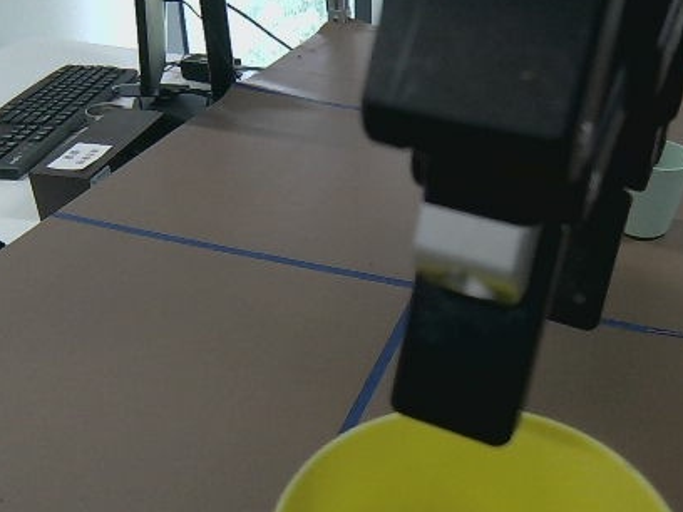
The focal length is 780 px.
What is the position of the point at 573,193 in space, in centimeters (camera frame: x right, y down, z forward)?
(3.2, -0.9, 10.5)

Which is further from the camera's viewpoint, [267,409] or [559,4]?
[267,409]

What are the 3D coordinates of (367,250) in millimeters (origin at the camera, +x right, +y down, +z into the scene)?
(26, -6, 762)

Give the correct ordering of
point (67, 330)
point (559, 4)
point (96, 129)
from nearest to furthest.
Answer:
point (559, 4)
point (67, 330)
point (96, 129)

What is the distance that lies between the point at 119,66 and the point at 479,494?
1.52 m

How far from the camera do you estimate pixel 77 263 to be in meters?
0.75

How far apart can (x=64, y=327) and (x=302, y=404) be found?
0.22 meters

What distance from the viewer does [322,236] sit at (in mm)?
786

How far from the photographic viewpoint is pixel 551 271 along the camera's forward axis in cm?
11.6

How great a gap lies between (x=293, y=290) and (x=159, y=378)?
0.15 meters

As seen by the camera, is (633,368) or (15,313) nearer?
(633,368)

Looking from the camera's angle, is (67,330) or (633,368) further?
(67,330)

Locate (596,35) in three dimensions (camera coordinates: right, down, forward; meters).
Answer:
(0.030, -0.026, 0.089)

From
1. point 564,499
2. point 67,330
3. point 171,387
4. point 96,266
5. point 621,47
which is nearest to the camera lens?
point 621,47

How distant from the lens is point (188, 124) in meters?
1.04

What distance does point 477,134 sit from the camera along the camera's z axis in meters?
0.09

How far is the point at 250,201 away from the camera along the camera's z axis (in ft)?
2.79

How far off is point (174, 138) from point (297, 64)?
318 mm

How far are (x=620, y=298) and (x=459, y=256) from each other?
62.1 centimetres

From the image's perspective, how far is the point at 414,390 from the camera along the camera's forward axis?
127 mm

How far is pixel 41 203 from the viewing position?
101.2 cm

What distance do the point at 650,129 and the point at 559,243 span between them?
8.8cm

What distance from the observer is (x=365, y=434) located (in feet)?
0.51
